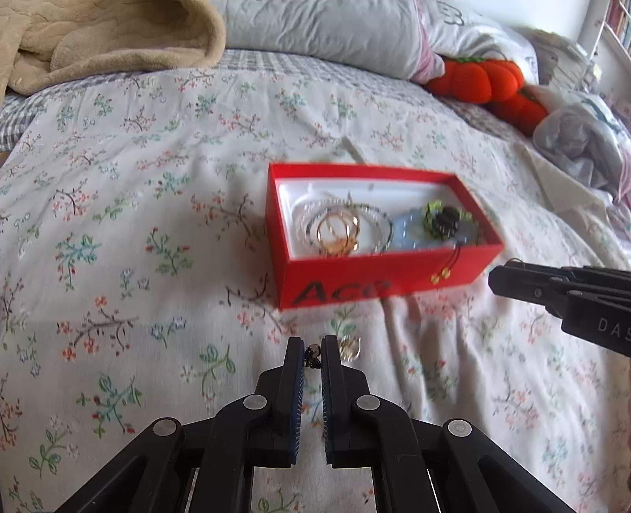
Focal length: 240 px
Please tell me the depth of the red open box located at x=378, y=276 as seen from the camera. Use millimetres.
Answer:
191 mm
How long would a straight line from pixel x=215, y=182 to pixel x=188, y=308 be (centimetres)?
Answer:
13.9 cm
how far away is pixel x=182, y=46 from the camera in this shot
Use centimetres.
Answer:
37.1 cm
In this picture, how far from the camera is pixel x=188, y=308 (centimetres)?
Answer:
17.5 cm
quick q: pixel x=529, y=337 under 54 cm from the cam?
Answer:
Yes
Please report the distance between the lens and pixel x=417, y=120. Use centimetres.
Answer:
43.5 cm
